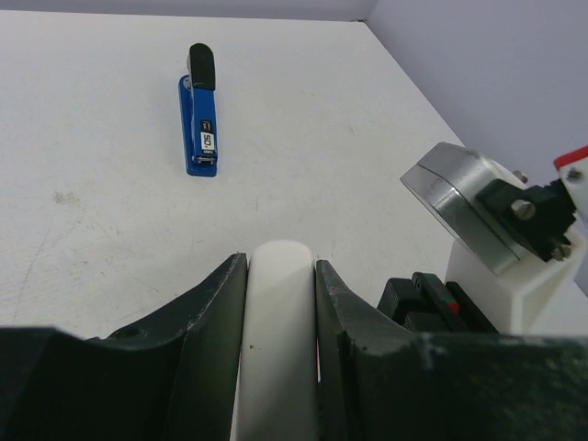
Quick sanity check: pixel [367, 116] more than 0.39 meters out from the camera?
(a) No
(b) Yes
b
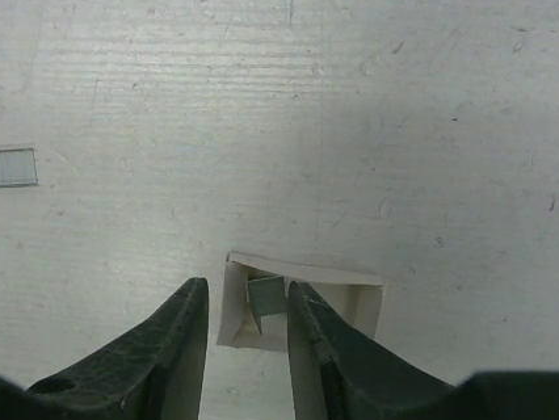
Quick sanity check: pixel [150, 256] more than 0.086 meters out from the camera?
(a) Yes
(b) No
a
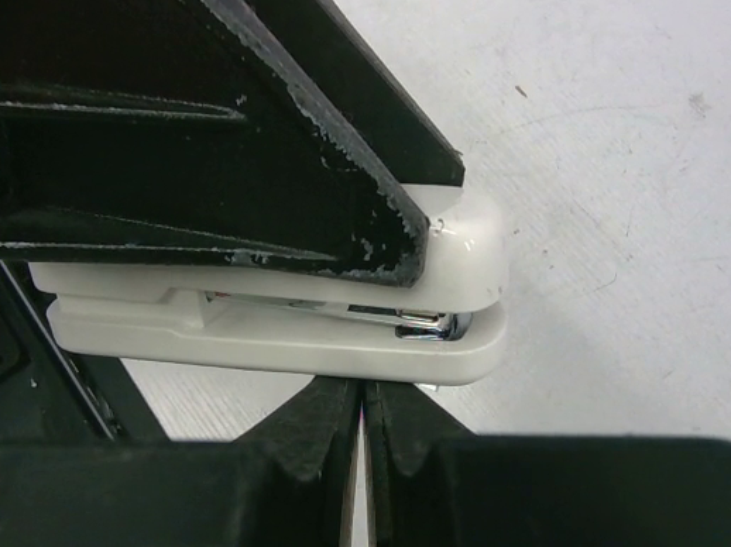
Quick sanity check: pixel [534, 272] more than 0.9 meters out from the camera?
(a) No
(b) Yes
a
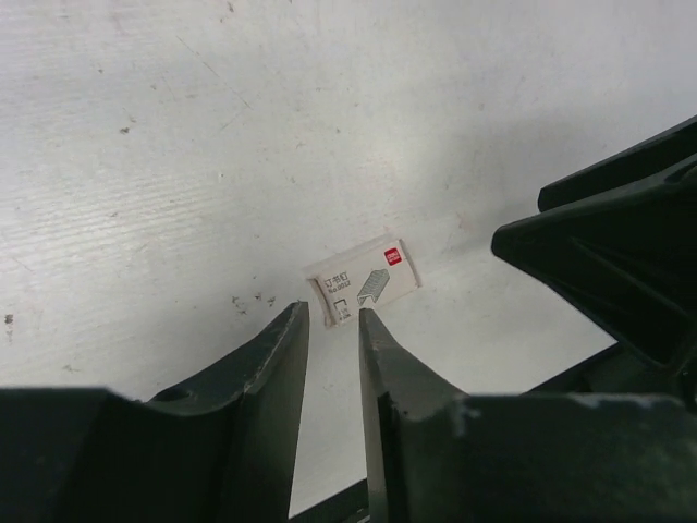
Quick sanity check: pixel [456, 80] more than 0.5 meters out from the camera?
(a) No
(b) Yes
a
